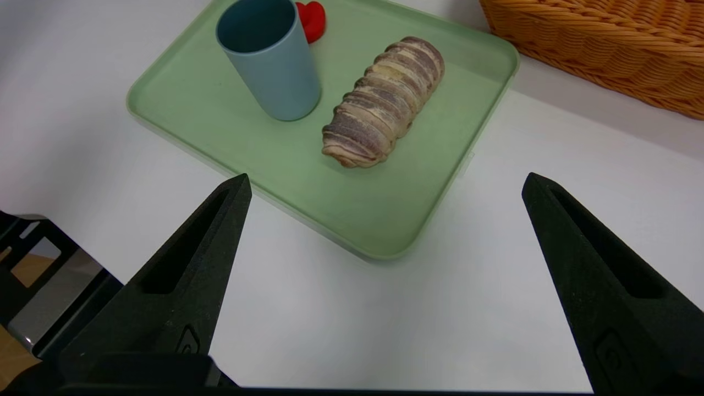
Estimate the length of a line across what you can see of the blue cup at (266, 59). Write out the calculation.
Physical size ≈ 6.5 cm
Endpoints: (236, 69), (308, 46)
Apparent size = √((308 − 236)² + (69 − 46)²) = 76 px
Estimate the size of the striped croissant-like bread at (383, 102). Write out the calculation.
Physical size ≈ 14.7 cm
Endpoints: (339, 162), (428, 42)
Apparent size = √((428 − 339)² + (162 − 42)²) = 149 px
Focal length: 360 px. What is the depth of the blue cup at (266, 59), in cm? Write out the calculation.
Depth = focal length × physical size ÷ apparent size = 360 × 6.5 ÷ 76 = 30.8 cm
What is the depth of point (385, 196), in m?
0.333
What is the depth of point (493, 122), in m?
0.348
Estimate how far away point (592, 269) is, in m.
0.082
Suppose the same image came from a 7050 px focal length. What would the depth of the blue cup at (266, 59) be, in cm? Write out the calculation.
Depth = focal length × physical size ÷ apparent size = 7050 × 6.5 ÷ 76 = 603.0 cm
